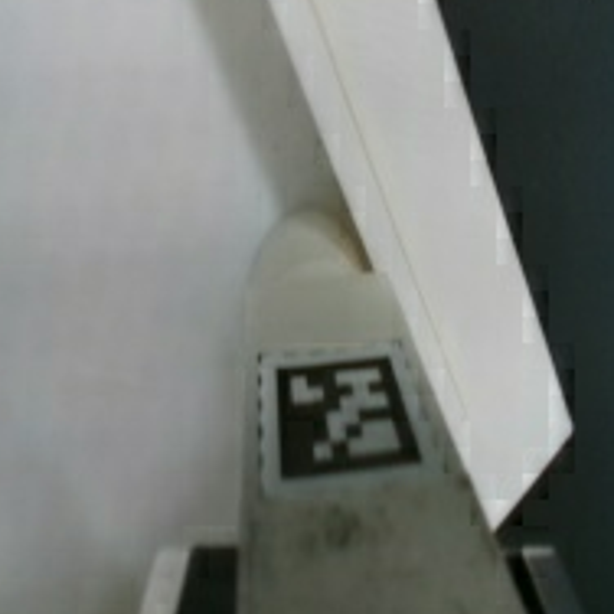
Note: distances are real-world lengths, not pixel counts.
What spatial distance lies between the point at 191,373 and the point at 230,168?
0.035 m

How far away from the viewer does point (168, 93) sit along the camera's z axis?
0.131 meters

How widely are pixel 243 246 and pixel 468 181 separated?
60mm

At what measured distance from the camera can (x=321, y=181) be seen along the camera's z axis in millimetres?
139

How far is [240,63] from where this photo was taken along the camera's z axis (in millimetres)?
131

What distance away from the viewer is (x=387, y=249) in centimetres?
11.5

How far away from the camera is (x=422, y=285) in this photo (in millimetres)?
117

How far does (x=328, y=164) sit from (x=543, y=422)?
66 mm

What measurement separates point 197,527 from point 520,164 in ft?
0.361

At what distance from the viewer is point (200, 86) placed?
13.2cm

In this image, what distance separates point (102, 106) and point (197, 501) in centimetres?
6.7

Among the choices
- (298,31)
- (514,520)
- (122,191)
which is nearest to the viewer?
(298,31)

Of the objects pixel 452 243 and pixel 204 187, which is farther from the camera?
pixel 204 187

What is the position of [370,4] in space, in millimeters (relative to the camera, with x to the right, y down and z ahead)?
(13, -34, 105)

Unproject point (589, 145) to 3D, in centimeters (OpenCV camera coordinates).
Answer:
(8.0, -2.6, 14.4)

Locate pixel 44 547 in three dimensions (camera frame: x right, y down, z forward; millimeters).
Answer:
(-76, 39, 151)

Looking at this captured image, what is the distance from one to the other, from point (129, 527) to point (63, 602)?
0.079ft

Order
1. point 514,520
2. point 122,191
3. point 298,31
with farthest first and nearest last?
1. point 514,520
2. point 122,191
3. point 298,31

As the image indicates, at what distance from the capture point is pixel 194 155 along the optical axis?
135 millimetres

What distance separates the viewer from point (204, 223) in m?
0.138

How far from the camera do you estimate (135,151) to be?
133mm

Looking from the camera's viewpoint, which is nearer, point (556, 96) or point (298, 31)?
point (298, 31)

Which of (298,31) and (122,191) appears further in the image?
(122,191)
